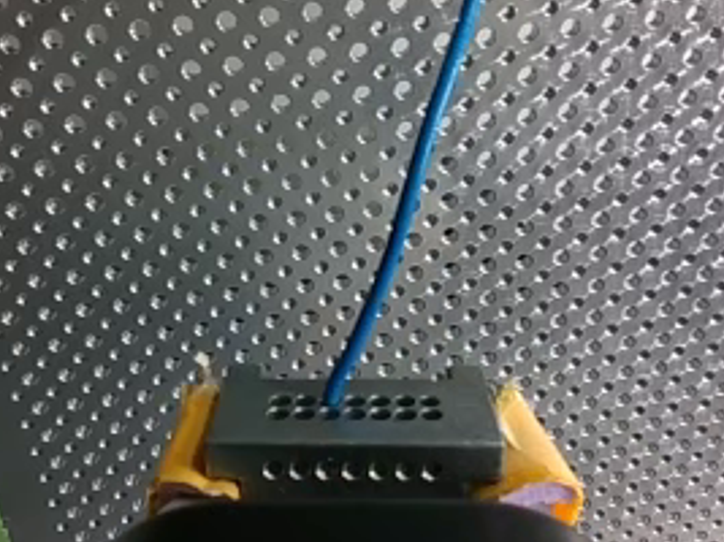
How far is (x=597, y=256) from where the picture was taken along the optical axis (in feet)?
1.480

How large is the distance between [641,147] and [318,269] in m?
0.178

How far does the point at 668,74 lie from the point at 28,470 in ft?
1.375

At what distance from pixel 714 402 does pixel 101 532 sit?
38.9 centimetres

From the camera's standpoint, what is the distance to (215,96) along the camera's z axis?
394 mm

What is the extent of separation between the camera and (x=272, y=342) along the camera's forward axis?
458 mm

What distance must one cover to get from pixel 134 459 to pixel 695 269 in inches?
13.49

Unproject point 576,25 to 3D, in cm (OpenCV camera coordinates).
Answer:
(10.1, -11.6, 39.5)

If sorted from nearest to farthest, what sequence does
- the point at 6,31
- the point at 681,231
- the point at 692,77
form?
the point at 6,31 → the point at 692,77 → the point at 681,231

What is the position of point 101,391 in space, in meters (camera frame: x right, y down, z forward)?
(-0.149, 0.069, 0.463)

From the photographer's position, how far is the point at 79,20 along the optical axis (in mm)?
375

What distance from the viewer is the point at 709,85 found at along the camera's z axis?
412 millimetres

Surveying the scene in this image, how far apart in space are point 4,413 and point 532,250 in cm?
31.4

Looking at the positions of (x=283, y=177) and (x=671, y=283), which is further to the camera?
(x=671, y=283)

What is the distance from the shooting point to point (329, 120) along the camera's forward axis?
404 mm

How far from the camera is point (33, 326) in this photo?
443 millimetres

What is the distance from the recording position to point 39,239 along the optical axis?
0.420m

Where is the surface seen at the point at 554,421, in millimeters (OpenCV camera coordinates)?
(117, 92, 498)

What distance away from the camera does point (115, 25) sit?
37.7 cm

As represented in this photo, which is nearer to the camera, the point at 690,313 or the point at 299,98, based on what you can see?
the point at 299,98

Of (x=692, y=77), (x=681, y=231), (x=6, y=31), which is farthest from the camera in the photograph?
(x=681, y=231)

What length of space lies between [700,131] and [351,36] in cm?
18.4

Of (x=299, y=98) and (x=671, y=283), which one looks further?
(x=671, y=283)
